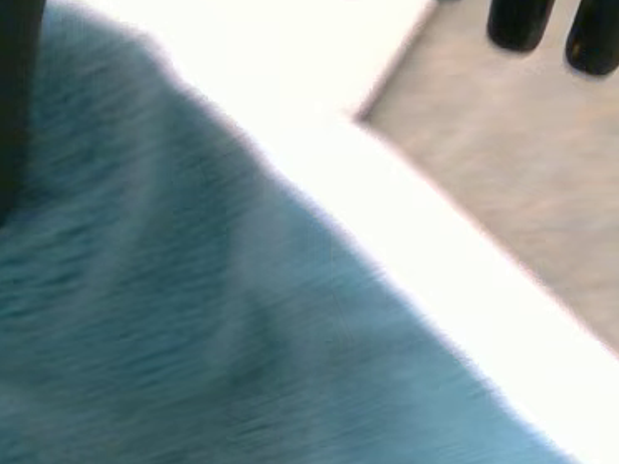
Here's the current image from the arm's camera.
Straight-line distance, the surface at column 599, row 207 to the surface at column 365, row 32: 33 cm.
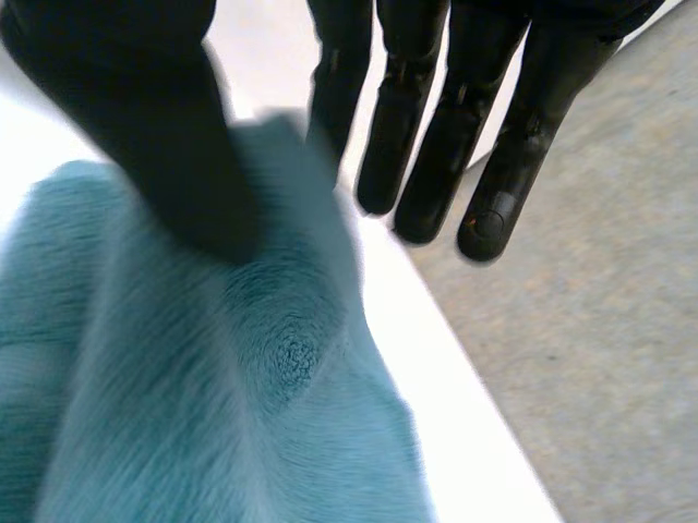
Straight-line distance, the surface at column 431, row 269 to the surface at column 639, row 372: 83 cm.
